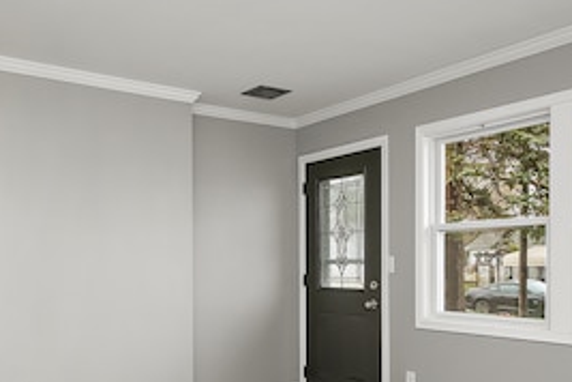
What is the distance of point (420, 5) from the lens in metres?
3.50

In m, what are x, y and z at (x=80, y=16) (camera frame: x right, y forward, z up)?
(-1.08, 3.57, 0.89)

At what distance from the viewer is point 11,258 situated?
161 inches

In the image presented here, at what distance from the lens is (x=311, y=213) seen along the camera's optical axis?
5.73 metres

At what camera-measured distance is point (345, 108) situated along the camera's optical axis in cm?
538

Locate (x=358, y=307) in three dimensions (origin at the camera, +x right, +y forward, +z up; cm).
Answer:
(58, 517, -95)

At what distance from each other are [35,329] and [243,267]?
1.88 m

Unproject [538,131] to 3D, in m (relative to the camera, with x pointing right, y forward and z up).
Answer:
(1.53, 4.11, 0.34)

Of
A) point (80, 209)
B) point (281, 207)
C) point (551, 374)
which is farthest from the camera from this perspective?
point (281, 207)

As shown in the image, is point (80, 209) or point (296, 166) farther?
point (296, 166)

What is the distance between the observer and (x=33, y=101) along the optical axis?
4.31m

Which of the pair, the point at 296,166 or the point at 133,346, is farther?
the point at 296,166

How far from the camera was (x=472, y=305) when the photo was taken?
175 inches

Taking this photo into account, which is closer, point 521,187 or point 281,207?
point 521,187

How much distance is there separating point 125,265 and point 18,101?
4.12ft

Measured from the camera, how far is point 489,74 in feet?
14.1

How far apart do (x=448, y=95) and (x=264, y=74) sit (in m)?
1.25

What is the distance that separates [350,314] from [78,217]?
7.43 feet

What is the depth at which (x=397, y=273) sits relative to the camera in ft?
15.8

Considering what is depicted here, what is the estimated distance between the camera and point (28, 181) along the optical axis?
422 cm

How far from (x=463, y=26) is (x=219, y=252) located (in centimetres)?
261

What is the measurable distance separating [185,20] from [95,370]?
2343 millimetres

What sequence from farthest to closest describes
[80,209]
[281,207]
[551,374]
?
[281,207] > [80,209] > [551,374]
